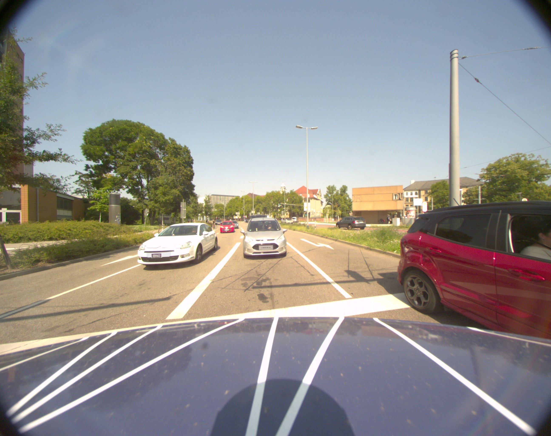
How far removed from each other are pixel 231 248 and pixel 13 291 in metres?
7.34

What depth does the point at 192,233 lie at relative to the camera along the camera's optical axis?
9465 mm

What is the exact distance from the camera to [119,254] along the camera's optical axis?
10.2 meters

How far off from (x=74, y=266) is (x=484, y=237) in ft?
39.4

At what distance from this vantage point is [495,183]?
60500mm

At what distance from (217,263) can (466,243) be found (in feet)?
22.8

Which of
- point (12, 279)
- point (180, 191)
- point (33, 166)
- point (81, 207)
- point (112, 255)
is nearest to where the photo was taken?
point (12, 279)

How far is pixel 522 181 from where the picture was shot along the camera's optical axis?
55.7 m

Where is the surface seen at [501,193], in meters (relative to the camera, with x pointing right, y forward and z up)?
(68.86, 59.31, 8.02)

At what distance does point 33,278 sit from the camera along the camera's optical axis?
20.1 feet

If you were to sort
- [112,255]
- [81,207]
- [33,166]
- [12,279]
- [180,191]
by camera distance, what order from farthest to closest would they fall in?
[180,191], [81,207], [112,255], [33,166], [12,279]

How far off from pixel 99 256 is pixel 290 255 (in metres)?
9.17

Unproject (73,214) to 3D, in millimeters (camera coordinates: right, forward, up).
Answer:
(-30097, 28673, 817)

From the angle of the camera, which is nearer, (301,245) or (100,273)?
(100,273)

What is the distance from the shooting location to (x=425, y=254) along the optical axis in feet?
9.30

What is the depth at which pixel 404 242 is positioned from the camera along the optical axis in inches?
131

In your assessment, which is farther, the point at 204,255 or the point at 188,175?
the point at 188,175

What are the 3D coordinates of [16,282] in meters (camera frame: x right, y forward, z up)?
(-7.85, 5.85, -1.87)

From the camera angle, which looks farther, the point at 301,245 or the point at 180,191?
the point at 180,191

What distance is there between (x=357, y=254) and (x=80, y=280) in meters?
9.71

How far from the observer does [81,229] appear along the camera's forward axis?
52.6 ft

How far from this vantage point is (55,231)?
14.6 metres

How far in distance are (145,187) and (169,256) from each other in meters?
33.8
